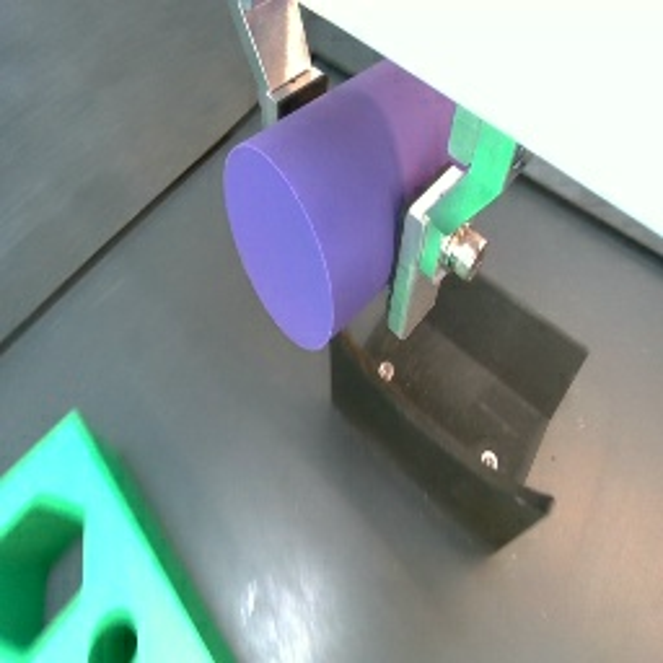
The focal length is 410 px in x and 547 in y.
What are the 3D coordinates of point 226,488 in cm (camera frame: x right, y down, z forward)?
(-6.1, 7.3, 25.4)

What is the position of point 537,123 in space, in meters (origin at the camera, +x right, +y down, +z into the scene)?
(0.035, -0.026, 0.065)

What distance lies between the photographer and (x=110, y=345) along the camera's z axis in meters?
0.298

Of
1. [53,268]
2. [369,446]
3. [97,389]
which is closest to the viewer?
[369,446]

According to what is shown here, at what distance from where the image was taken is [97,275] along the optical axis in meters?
0.325

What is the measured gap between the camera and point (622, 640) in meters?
0.215

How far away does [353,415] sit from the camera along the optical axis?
259mm

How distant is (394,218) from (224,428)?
185mm

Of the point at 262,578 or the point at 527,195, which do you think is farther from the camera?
the point at 527,195

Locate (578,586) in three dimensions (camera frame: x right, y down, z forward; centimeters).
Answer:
(14.3, 10.6, 22.5)

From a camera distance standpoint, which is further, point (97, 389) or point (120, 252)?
point (120, 252)

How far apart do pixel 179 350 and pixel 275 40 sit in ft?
0.652

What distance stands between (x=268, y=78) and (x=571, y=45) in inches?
4.14

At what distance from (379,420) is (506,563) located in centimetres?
9.5

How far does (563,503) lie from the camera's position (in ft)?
0.800

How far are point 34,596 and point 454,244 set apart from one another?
25.7 centimetres

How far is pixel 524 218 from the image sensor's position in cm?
33.6

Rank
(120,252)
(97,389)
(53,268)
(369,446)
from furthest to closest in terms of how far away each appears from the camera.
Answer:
(120,252) > (53,268) > (97,389) > (369,446)

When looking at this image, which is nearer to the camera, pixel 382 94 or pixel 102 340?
pixel 382 94

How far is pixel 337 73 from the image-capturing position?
0.422 meters

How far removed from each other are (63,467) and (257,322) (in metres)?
0.140

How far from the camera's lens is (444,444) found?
7.96 inches

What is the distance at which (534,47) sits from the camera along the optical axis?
2.44 inches
